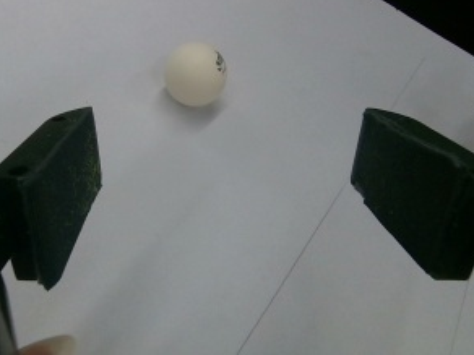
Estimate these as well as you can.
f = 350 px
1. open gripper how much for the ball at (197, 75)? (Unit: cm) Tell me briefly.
The ball at (197, 75): about 3.7cm.
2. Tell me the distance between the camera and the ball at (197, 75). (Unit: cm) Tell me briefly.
Depth: 20.7cm.
